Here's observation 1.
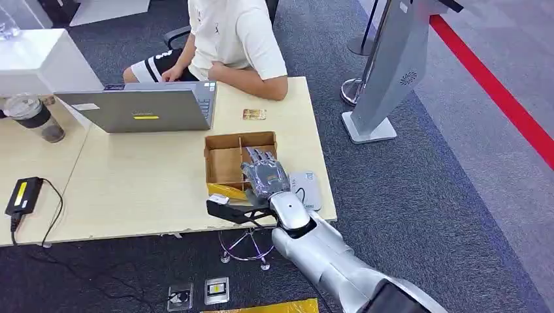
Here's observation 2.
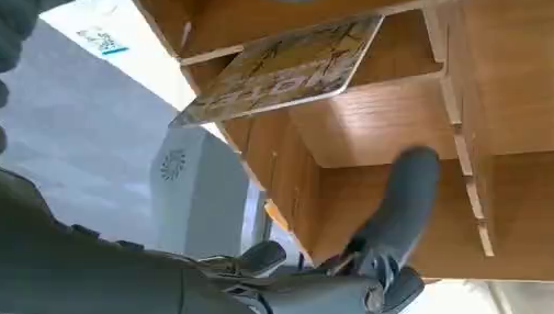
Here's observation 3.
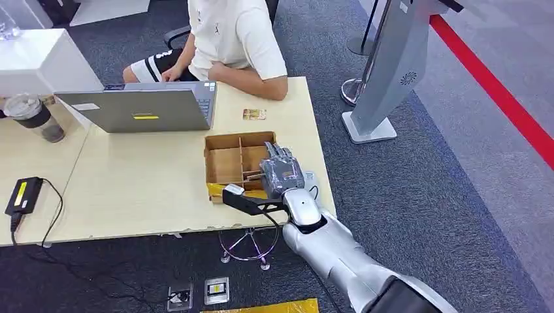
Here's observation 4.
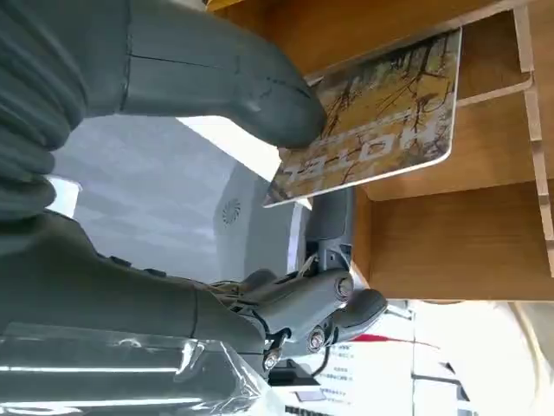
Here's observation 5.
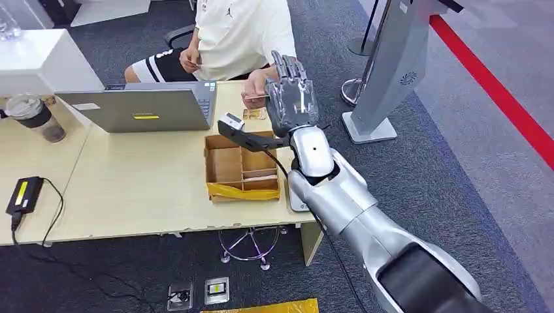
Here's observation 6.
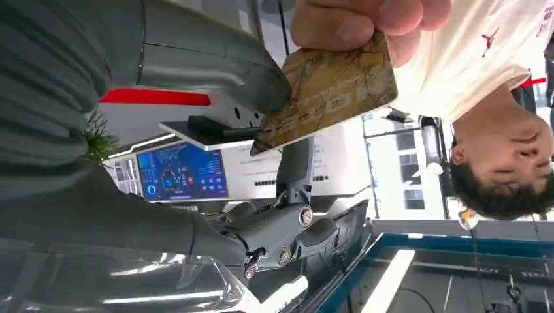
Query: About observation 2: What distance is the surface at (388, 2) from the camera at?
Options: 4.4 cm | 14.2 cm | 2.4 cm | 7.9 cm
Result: 14.2 cm
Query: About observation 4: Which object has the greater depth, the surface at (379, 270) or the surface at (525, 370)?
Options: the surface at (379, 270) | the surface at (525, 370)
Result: the surface at (525, 370)
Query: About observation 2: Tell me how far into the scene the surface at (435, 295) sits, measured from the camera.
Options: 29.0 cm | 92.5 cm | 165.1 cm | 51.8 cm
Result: 51.8 cm
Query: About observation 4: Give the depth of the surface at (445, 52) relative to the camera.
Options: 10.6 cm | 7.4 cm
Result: 10.6 cm
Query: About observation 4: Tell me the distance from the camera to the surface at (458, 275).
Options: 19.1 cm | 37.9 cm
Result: 19.1 cm
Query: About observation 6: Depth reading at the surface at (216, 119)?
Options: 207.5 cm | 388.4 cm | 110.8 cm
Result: 110.8 cm
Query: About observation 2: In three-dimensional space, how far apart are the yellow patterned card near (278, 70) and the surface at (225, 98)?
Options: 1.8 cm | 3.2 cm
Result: 1.8 cm
